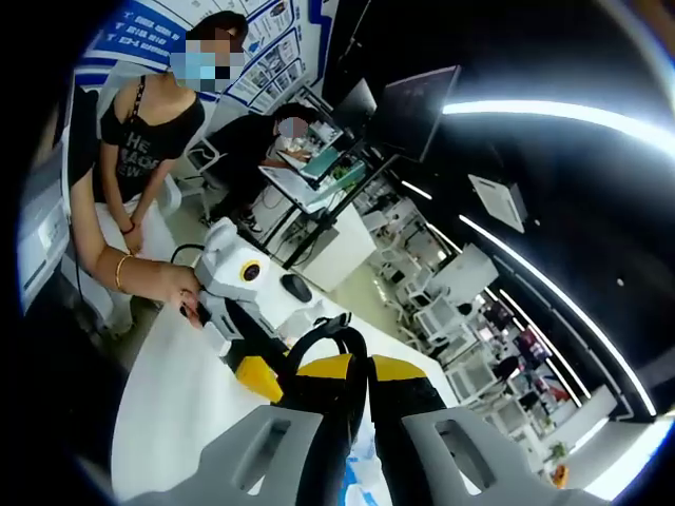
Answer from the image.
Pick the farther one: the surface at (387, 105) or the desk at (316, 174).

The desk at (316, 174).

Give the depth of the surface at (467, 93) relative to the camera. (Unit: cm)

179.9 cm.

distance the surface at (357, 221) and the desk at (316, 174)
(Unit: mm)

1098 mm.

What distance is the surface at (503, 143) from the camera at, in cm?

206.8 cm.

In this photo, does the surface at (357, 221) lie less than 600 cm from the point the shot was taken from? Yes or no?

Yes.

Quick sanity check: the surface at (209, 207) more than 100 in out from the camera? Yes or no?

No.

